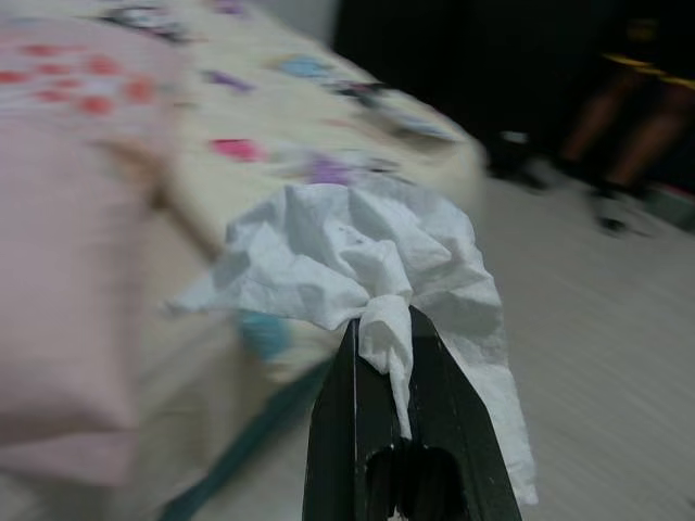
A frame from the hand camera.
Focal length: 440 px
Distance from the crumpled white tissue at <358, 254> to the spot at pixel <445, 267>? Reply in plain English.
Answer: Straight line: 0.024 m.
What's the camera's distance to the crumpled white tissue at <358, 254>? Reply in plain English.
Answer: 0.117 m, roughly.
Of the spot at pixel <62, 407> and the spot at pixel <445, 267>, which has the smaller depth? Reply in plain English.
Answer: The spot at pixel <445, 267> is nearer the lens.
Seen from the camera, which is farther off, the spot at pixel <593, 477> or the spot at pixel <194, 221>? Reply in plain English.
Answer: The farther one is the spot at pixel <593, 477>.
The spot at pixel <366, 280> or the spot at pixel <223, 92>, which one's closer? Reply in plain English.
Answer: the spot at pixel <366, 280>
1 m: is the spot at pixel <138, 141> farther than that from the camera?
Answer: no
